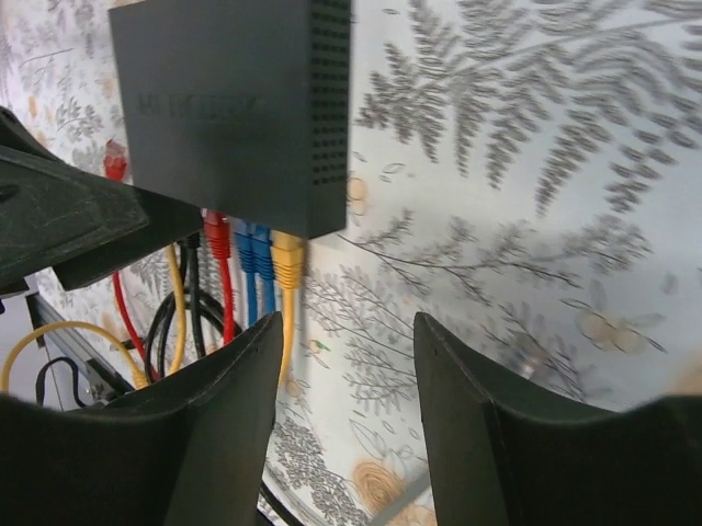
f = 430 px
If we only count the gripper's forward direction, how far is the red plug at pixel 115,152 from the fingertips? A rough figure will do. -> roughly 18 cm
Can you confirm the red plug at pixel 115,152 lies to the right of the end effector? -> no
